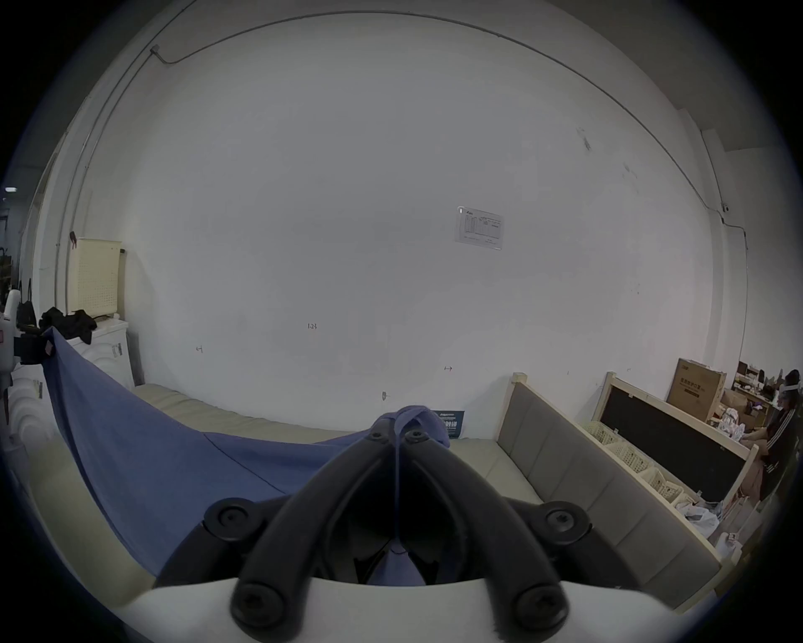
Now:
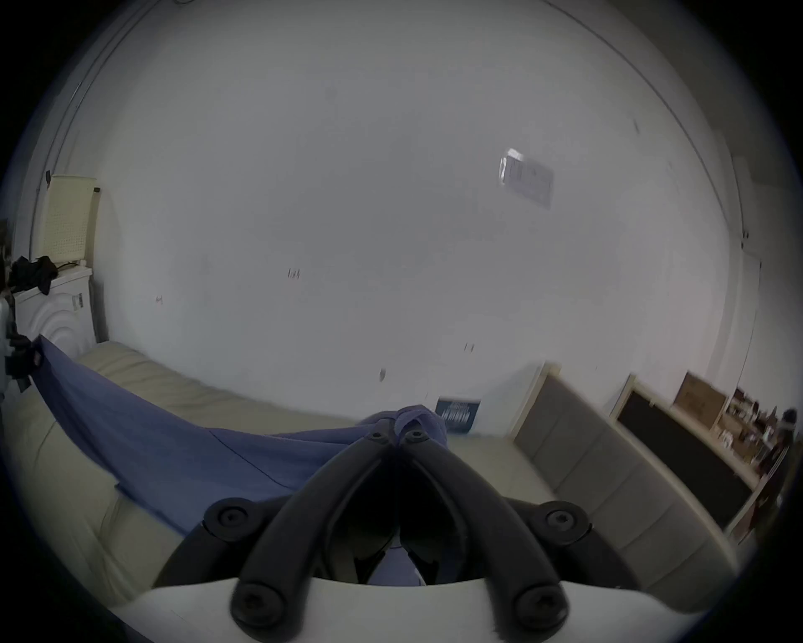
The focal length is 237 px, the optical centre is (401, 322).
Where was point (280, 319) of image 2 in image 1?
[304, 361]
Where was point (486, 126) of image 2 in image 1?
[442, 194]
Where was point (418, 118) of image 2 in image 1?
[388, 198]
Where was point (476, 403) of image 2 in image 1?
[461, 412]
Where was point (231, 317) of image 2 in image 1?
[265, 362]
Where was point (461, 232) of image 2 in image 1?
[430, 284]
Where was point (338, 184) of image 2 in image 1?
[336, 259]
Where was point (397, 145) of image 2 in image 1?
[376, 224]
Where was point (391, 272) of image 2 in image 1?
[382, 320]
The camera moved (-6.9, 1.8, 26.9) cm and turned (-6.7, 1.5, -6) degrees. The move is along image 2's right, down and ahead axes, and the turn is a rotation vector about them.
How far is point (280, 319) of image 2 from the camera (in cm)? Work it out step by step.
In image 1: (304, 361)
Lens distortion: too large to triangulate
Depth by eye ~ 70.6 cm
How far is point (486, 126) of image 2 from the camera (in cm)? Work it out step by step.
In image 1: (442, 194)
Lens distortion: too large to triangulate
Depth by eye ~ 58.0 cm
